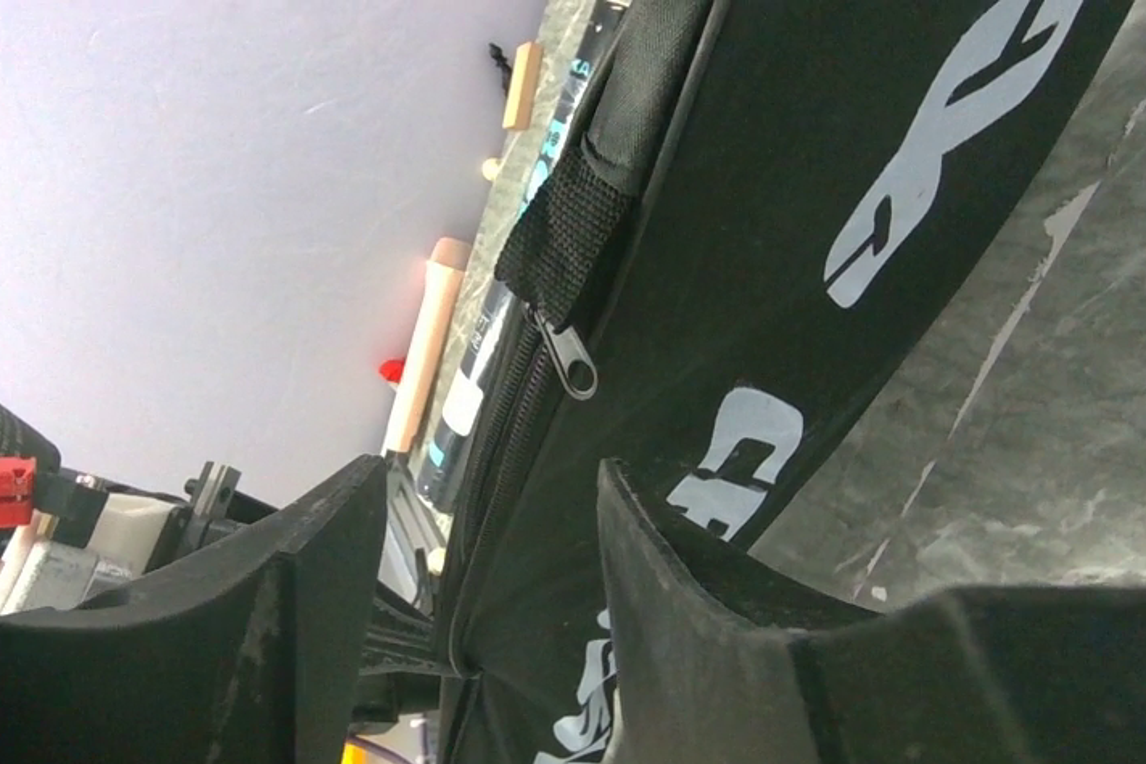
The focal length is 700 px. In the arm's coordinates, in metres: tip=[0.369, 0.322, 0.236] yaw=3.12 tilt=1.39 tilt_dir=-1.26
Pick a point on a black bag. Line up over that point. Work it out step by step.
Black bag: pixel (776, 200)
Where the gripper would land: (1029, 529)
Gap right in the image ≈ 0.042 m, after correcting for the viewing angle (in raw pixels, the point is left of the landing spot)
Gap up in the image ≈ 0.059 m
Image right, in the arm's axes = (cos(yaw), sin(yaw)) = (cos(3.12), sin(3.12)) = (-1.000, 0.022)
Image up, in the arm's axes = (-sin(yaw), cos(yaw)) = (-0.022, -1.000)
Move = gap right * image right + gap up * image up = 0.042 * (-1.000, 0.022) + 0.059 * (-0.022, -1.000) = (-0.043, -0.058) m
New position = tip + move = (0.369, 0.322) + (-0.043, -0.058) = (0.326, 0.264) m
Length of the move = sqrt((-0.043)^2 + (-0.058)^2) = 0.072 m
Lined up before moving (within 0.02 m)? 0.072 >= 0.02, so no
